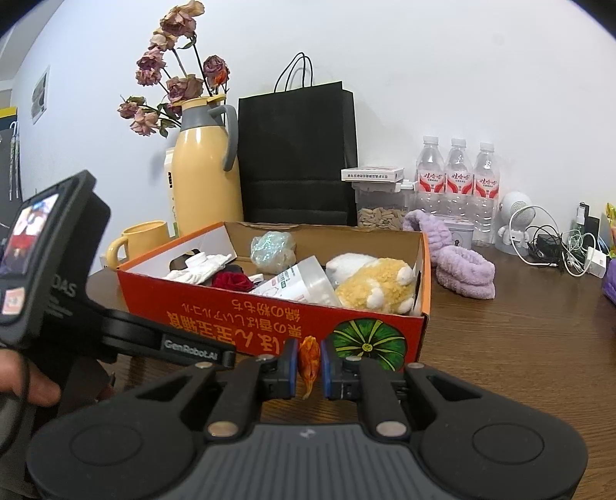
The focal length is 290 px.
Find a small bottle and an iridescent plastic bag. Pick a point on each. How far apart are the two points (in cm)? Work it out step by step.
Small bottle: pixel (431, 174), depth: about 53.2 cm
Iridescent plastic bag: pixel (272, 250), depth: about 40.5 cm
Difference across the image: about 35.5 cm
Depth difference = 53.2 - 40.5 = 12.7 cm
Distance = sqrt(difference across the image^2 + depth difference^2) = sqrt(35.5^2 + 12.7^2) = 37.7 cm
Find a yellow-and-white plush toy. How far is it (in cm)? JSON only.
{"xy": [384, 285], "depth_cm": 27.8}
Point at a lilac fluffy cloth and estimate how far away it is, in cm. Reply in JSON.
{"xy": [462, 271], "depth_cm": 33.1}
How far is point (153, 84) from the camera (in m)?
0.533
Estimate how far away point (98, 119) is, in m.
0.857
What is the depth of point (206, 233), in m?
0.439
